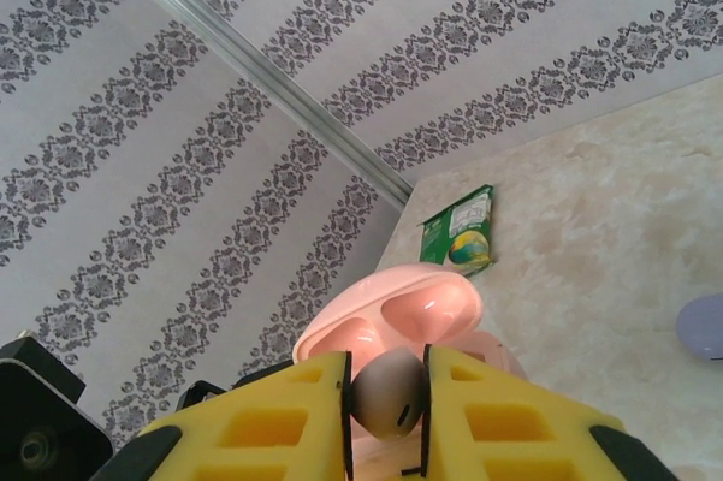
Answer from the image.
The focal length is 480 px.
> The pale pink earbud is where the lilac round disc needs to go. Does it have to move closer to the camera or farther from the camera?
closer
> From the camera's view, to reach the pale pink earbud, which way must the lilac round disc travel horizontally?
left
